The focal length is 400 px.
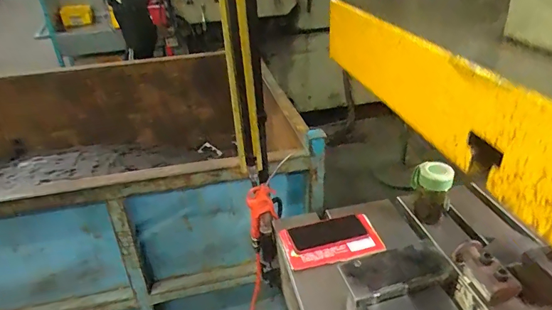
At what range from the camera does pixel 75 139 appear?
85.15 inches

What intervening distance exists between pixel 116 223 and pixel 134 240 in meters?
0.085

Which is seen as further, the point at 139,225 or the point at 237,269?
the point at 237,269

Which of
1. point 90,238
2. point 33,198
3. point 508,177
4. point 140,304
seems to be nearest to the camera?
point 508,177

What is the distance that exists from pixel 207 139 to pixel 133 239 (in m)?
1.099

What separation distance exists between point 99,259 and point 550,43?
48.62 inches

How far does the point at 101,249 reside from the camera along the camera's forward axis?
1.200 meters

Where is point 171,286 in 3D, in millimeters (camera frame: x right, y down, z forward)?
(-340, 425, 1306)

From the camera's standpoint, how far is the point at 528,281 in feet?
1.924

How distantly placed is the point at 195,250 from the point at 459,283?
879 mm

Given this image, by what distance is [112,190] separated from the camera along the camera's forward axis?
41.79 inches

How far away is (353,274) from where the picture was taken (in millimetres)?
603

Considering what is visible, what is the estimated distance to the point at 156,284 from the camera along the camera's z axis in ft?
4.249

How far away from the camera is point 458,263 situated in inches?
24.13

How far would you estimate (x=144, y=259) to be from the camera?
1248mm

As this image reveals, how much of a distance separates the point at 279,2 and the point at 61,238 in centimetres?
198.1

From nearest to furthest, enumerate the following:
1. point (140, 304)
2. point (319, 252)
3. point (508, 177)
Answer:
point (508, 177), point (319, 252), point (140, 304)

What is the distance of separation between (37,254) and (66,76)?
1.017m

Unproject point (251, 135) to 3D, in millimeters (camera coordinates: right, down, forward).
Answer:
(-54, -43, 893)

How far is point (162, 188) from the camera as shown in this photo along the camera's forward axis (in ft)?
3.608

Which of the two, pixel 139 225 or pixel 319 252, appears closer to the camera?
pixel 319 252

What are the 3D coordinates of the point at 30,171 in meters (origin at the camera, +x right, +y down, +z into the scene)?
(-1.140, 0.078, 1.871)

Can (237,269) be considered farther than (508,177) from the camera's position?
Yes
